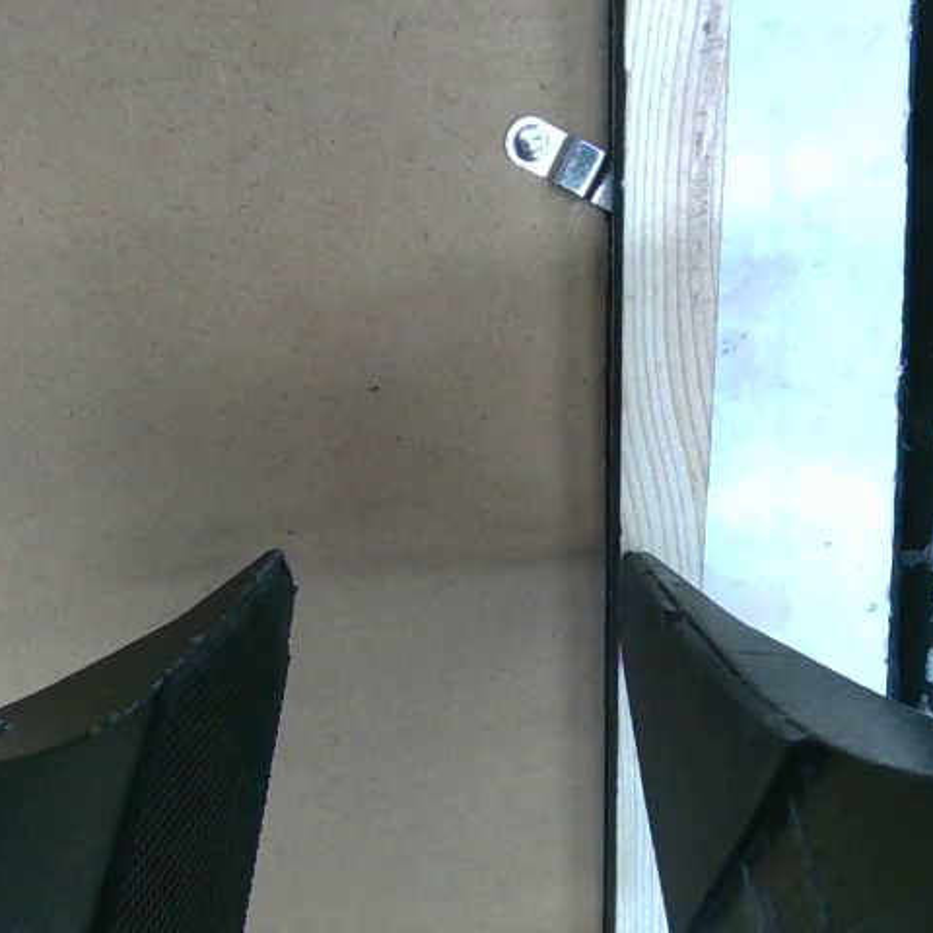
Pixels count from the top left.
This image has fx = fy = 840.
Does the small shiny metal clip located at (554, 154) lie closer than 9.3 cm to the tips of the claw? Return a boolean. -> True
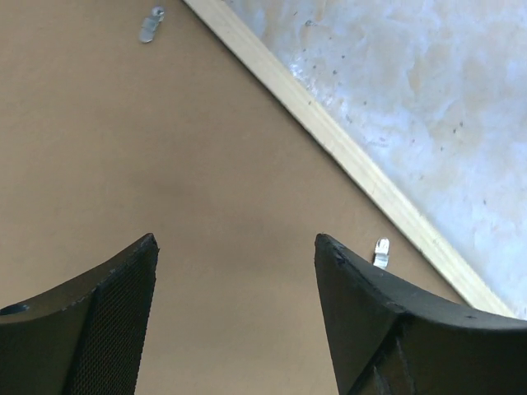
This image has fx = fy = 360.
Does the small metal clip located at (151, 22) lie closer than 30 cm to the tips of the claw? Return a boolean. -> True
